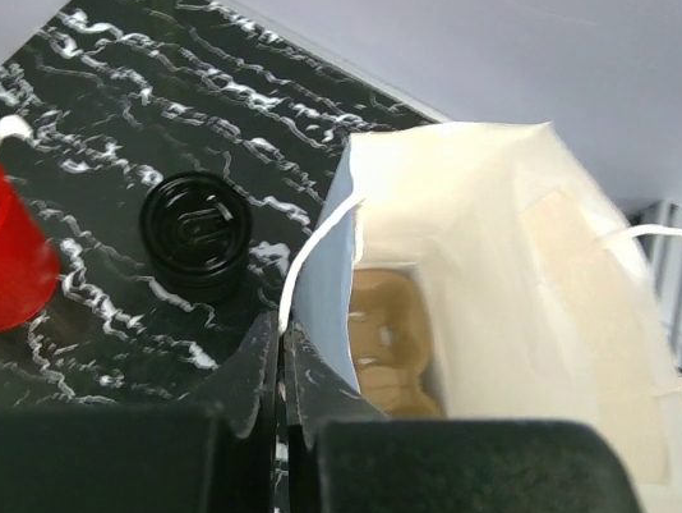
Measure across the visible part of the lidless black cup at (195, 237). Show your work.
Physical span: about 8.4 cm
Edge pixels: (143, 237), (249, 237)
Span in pixels = 249 - 143 = 106 px
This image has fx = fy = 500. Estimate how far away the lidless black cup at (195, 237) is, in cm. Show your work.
Depth = focal length * physical span / span in pixels = 500 * 8.4 / 106 = 39.6 cm
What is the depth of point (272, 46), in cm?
60.4
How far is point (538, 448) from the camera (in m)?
0.033
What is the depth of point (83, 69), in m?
0.546
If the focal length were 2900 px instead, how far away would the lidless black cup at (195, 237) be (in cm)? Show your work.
Depth = focal length * physical span / span in pixels = 2900 * 8.4 / 106 = 229.8 cm
